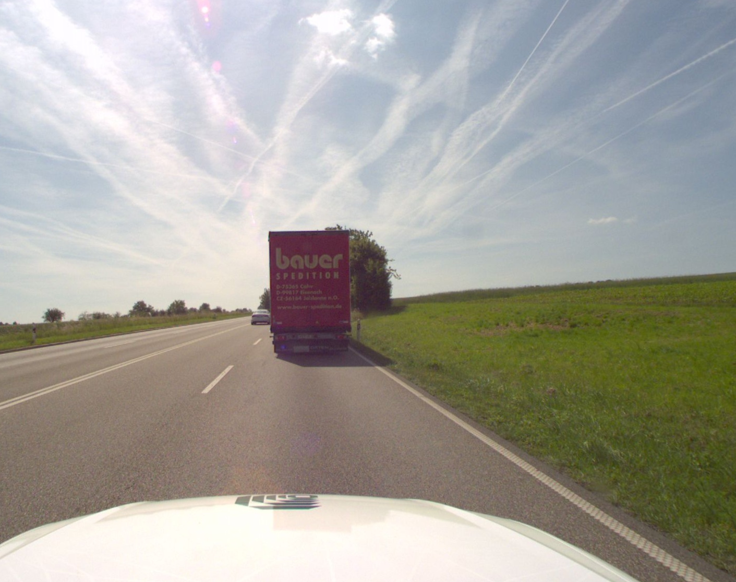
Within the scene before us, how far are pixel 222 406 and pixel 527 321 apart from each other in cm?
2498

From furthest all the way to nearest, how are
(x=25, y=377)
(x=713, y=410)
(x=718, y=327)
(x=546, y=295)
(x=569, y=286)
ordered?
(x=569, y=286), (x=546, y=295), (x=718, y=327), (x=25, y=377), (x=713, y=410)

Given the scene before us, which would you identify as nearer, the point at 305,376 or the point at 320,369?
the point at 305,376

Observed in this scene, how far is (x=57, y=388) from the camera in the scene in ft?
29.2

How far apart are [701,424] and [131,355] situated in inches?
586

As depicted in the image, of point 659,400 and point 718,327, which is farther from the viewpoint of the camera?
point 718,327

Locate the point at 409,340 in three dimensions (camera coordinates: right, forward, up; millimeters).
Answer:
(1602, 22053, -2081)

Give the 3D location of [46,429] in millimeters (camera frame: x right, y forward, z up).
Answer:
(-4129, 5831, -1762)

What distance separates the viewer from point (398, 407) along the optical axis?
7.83 meters

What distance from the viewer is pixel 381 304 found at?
45.3m

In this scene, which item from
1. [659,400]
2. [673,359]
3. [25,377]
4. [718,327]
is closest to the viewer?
[659,400]

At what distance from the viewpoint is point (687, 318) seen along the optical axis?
980 inches

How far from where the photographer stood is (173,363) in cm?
1363

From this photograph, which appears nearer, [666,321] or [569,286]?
[666,321]

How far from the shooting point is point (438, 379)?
1068 centimetres

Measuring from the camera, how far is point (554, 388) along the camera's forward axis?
10.1 m

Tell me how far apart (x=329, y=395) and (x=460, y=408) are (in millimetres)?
2115

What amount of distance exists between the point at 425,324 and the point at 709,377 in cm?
2227

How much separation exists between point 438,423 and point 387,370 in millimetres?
5378

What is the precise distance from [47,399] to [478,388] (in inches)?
299

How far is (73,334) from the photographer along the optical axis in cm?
2805

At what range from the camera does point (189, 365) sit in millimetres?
12925

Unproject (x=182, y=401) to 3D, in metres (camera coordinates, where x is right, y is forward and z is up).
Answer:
(-3.02, 7.81, -1.79)
